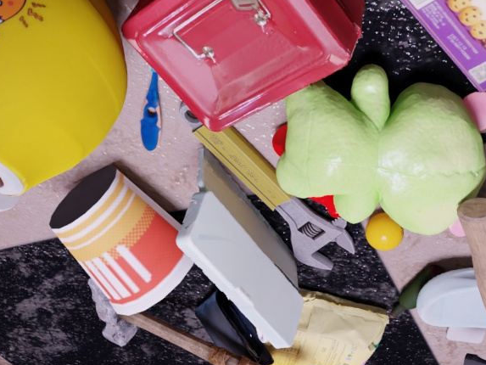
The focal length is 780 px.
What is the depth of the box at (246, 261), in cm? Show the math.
Edges: (201, 148), (289, 347)
True size: about 22.4 cm
Apparent size = sqrt((289 - 201)^2 + (347 - 148)^2) = 218 px
Depth = focal length * true size / apparent size = 780 * 22.4 / 218 = 80.1 cm
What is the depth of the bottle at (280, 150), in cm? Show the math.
Edges: (277, 127), (334, 218)
True size: about 10.7 cm
Apparent size = sqrt((334 - 277)^2 + (218 - 127)^2) = 107 px
Depth = focal length * true size / apparent size = 780 * 10.7 / 107 = 78.0 cm
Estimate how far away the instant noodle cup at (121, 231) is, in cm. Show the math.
Edges: (80, 182), (169, 294)
True size: about 15.6 cm
Apparent size = sqrt((169 - 80)^2 + (294 - 182)^2) = 143 px
Depth = focal length * true size / apparent size = 780 * 15.6 / 143 = 85.1 cm
